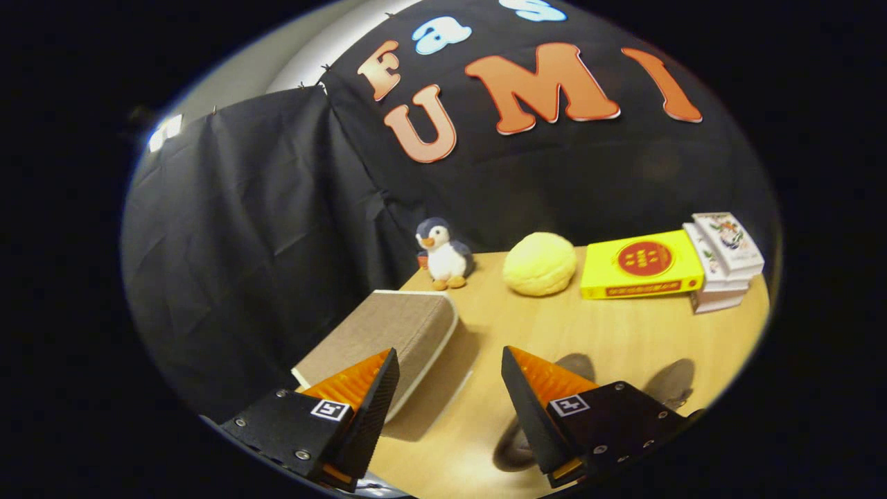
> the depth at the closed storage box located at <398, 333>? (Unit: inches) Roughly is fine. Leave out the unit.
12
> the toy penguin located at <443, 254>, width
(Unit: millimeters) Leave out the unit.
126
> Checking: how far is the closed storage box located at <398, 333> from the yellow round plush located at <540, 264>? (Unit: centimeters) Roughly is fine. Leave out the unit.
32
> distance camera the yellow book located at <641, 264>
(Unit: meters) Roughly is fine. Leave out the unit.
0.36
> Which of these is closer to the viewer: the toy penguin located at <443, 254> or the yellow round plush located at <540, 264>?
yellow round plush
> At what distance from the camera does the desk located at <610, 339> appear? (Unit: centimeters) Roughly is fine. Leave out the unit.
31
